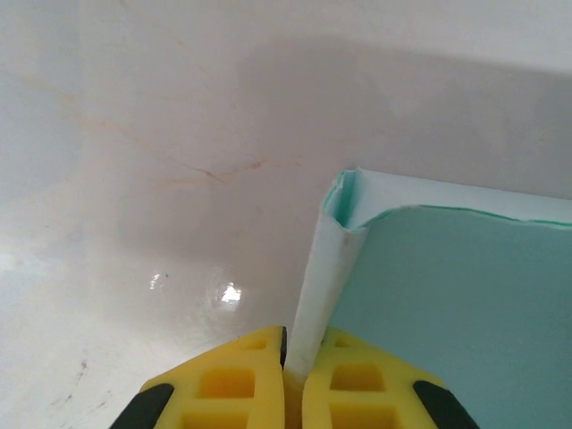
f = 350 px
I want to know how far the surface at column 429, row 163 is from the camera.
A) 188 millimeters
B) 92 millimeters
B
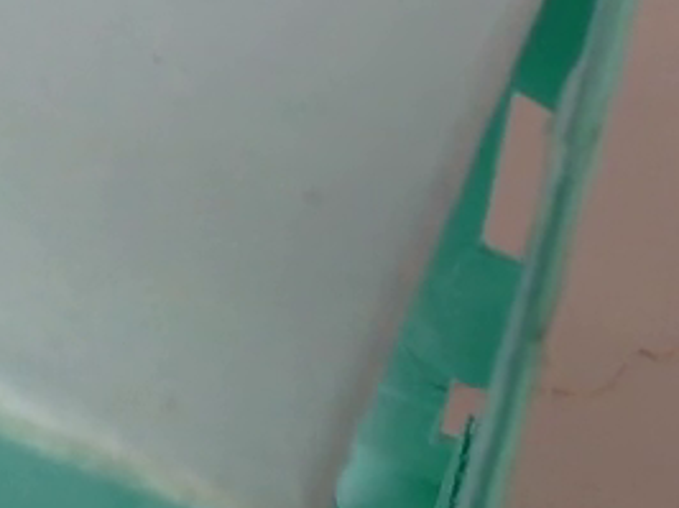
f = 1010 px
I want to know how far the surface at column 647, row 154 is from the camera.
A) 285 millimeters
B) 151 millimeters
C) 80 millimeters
B
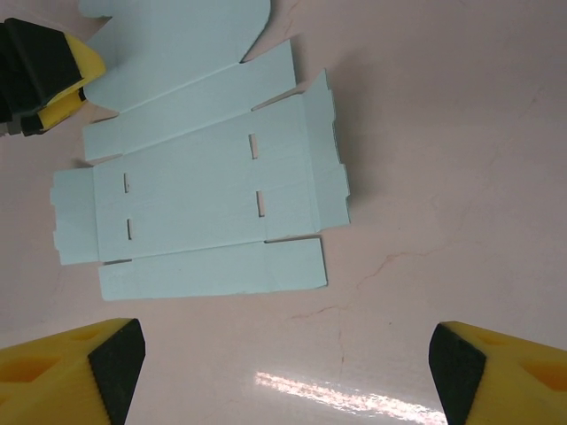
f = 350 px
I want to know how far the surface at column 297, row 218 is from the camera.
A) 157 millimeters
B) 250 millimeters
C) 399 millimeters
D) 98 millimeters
B
